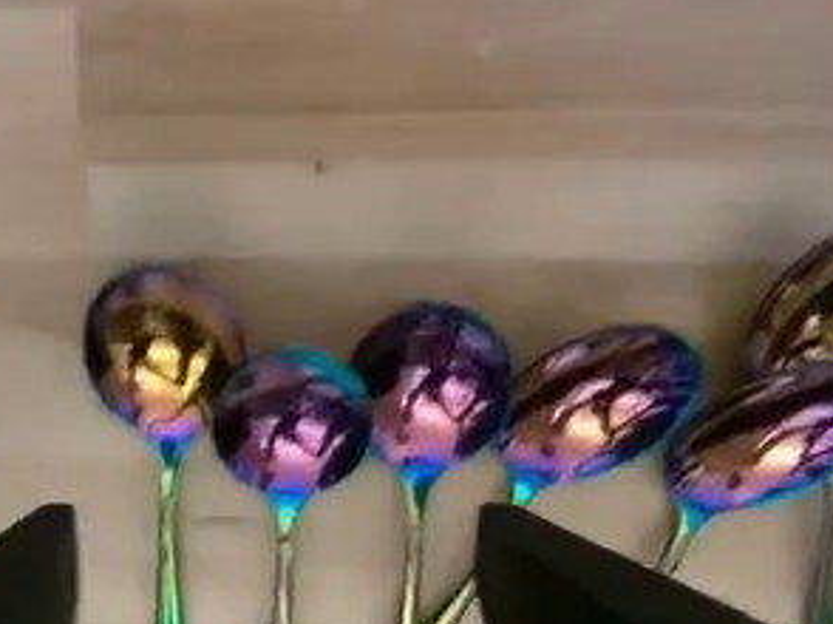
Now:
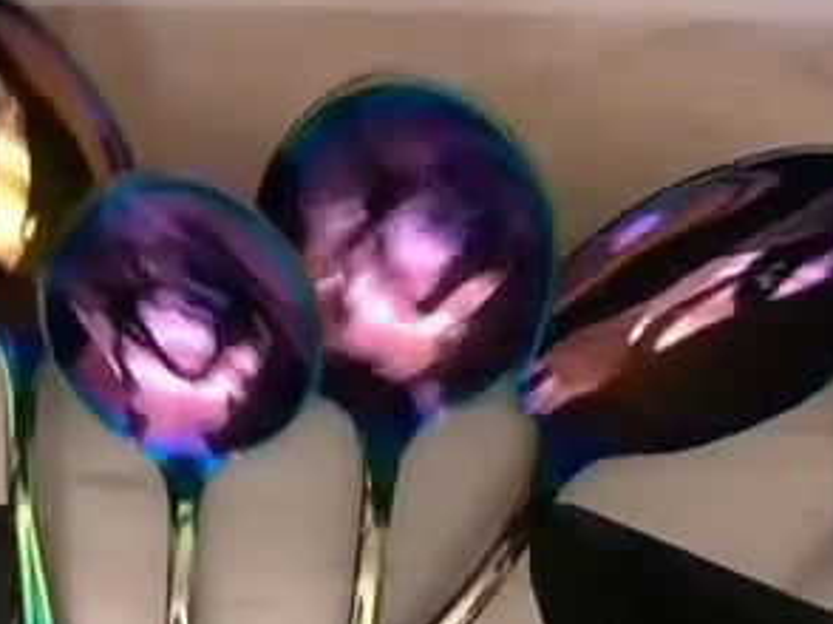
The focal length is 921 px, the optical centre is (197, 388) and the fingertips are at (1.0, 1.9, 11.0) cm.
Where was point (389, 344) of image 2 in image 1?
[433, 432]
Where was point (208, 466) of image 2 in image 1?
[303, 503]
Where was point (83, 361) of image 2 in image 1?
[240, 449]
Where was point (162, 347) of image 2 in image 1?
[300, 437]
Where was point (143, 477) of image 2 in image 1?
[253, 515]
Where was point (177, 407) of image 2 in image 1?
[292, 470]
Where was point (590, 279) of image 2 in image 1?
[529, 390]
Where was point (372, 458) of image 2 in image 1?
[416, 492]
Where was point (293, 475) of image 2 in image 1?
[358, 504]
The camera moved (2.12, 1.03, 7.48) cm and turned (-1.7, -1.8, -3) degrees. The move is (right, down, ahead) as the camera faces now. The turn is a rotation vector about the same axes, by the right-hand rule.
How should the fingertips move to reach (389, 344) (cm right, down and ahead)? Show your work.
In image 1: (433, 432)
Lens distortion: small
Without the rotation = (433, 432) rotated by (1.7, 1.8, 3) degrees = (462, 418)
Shift in y = 418 - 344 = 74 px
Pixels from centre = 418 - 388 = 30 px
Depth = (focal length * move down - pixels from centre * move ahead) / shift = (921 * 1.03 - 30 * 7.48) / 74 = (948.63 - 224.4) / 74 = 724.23 / 74 = 9.8 cm
Right of the camera = (x - centre x) * depth / focal length = (389 - 197) * 9.8 / 921 = 2.0 cm
Down from the camera = (y - centre y) * depth / focal length = (344 - 388) * 9.8 / 921 = -0.5 cm
From the fingertips = (right, down, depth) - fingertips = (2.0, -0.5, 9.8) - (1.0, 1.9, 11.0) = (1.0, -2.4, -1.2) cm
Between the fingers? no
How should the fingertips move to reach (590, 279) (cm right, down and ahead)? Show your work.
In image 1: (529, 390)
Lens distortion: small
Without the rotation = (529, 390) rotated by (1.7, 1.8, 3) degrees = (562, 381)
Shift in y = 381 - 279 = 102 px
Pixels from centre = 381 - 388 = -7 px
Depth = (focal length * move down - pixels from centre * move ahead) / shift = (921 * 1.03 - (-7) * 7.48) / 102 = (948.63 - (-52.36)) / 102 = 1000.99 / 102 = 9.8 cm
Right of the camera = (x - centre x) * depth / focal length = (590 - 197) * 9.8 / 921 = 4.2 cm
Down from the camera = (y - centre y) * depth / focal length = (279 - 388) * 9.8 / 921 = -1.2 cm
From the fingertips = (right, down, depth) - fingertips = (4.2, -1.2, 9.8) - (1.0, 1.9, 11.0) = (3.2, -3.1, -1.2) cm
Between the fingers? no
